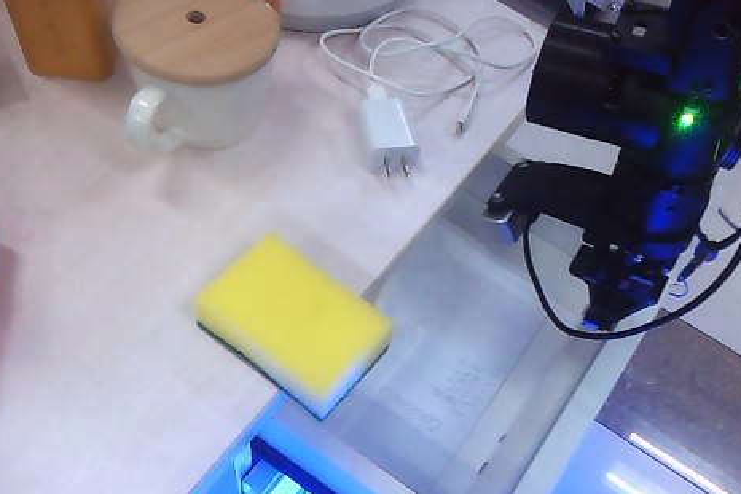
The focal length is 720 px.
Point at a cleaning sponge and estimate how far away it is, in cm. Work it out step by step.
Pixel: (292, 319)
Edges: (225, 268), (364, 375)
Size in pixels = √((364 - 225)² + (375 - 268)²) = 175 px
Real size ≈ 10.7 cm
Depth = focal length × real size / size in pixels = 720 × 10.7 / 175 = 44.0 cm
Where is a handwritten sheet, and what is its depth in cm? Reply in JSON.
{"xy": [454, 381], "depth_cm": 64.9}
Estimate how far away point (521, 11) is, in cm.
183.3
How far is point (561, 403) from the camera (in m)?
0.648
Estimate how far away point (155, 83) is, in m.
0.449
